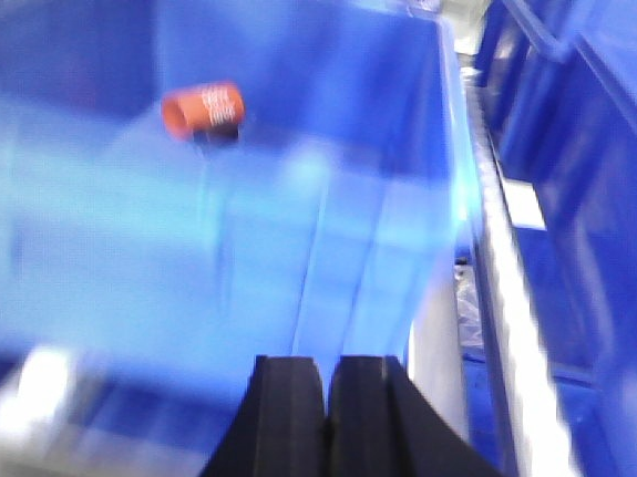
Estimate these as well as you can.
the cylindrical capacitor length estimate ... 88 mm
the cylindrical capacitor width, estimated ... 52 mm
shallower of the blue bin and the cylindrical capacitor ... the blue bin
